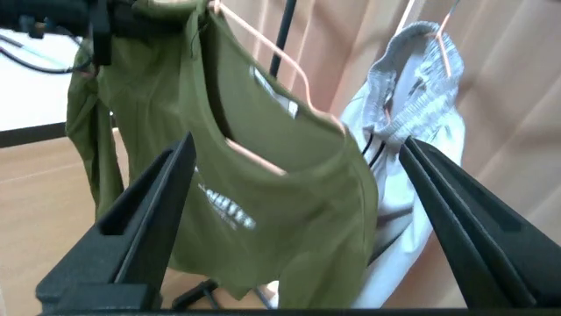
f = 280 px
- depth at the spot at pixel (417, 161): 12.9 cm
- lens-to-spot at pixel (472, 136) distance: 54.8 cm
- the spot at pixel (500, 236) distance from viewpoint: 8.5 cm
